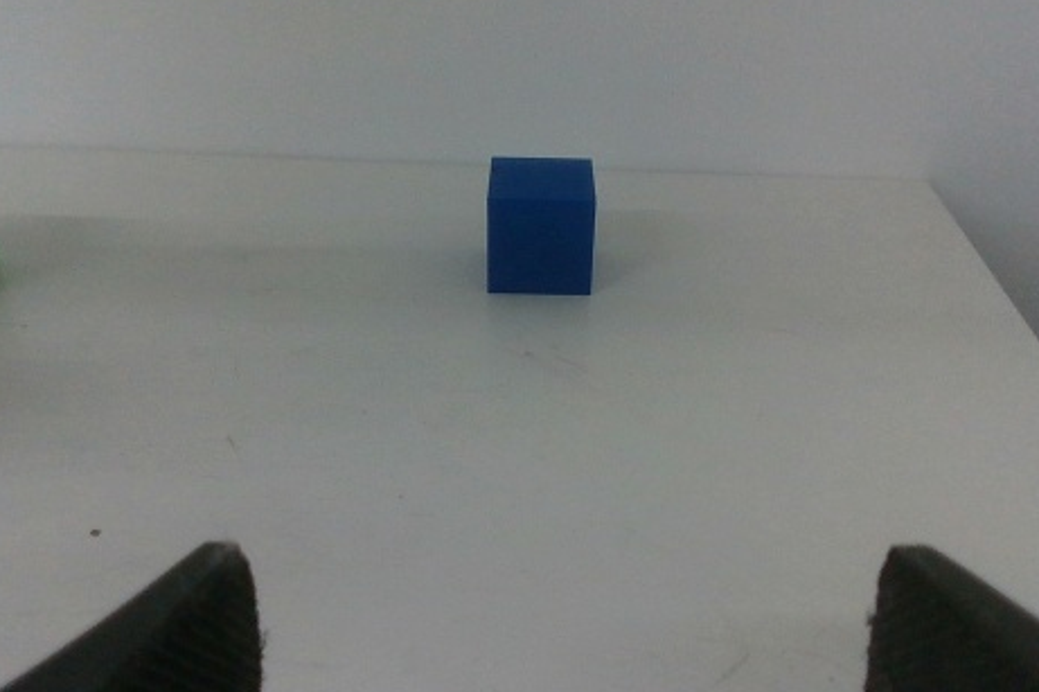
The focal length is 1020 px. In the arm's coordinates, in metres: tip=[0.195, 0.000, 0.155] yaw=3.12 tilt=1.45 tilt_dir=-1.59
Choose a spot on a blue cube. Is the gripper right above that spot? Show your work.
Blue cube: at (544, 222)
Where the gripper would land: below the picture
Error right in the picture ≈ 0.005 m
Error up in the picture ≈ 0.356 m
Picture right, in the arm's axes = (cos(yaw), sin(yaw)) = (cos(3.12), sin(3.12)) = (-1.000, 0.022)
Picture up, in the arm's axes = (-sin(yaw), cos(yaw)) = (-0.022, -1.000)
Move = error right × picture right + error up × picture up = 0.005 × (-1.000, 0.022) + 0.356 × (-0.022, -1.000) = (-0.013, -0.356) m
Goal = tip + move = (0.195, 0.000) + (-0.013, -0.356) = (0.182, -0.356) m
Distance to move = √((-0.013)² + (-0.356)²) = 0.356 m
Lined up (within 0.02 m)? 0.356 ≥ 0.02, so no
